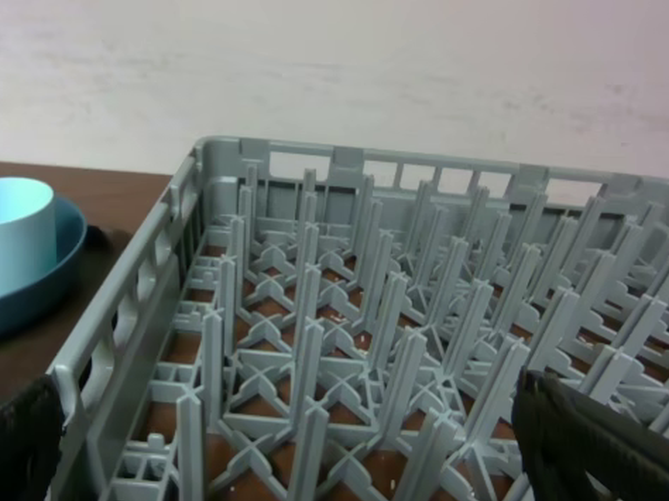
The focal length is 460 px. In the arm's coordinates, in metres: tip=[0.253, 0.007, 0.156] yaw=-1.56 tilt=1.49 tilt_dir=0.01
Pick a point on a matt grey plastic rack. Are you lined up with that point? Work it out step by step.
Matt grey plastic rack: pixel (328, 306)
Where the gripper would land if lowered straight down: below the picture
Offset right in the picture ~ 0.048 m
Offset up in the picture ~ 0.243 m
Picture right, in the arm's axes = (cos(yaw), sin(yaw)) = (cos(-1.56), sin(-1.56)) = (0.011, -1.000)
Picture up, in the arm's axes = (-sin(yaw), cos(yaw)) = (1.000, 0.011)
Move = offset right * picture right + offset up * picture up = 0.048 * (0.011, -1.000) + 0.243 * (1.000, 0.011) = (0.244, -0.045) m
New position = tip + move = (0.253, 0.007) + (0.244, -0.045) = (0.497, -0.038) m
Distance to move = sqrt(0.244**2 + (-0.045)**2) = 0.248 m
Lined up (within 0.02 m)? 0.248 >= 0.02, so no
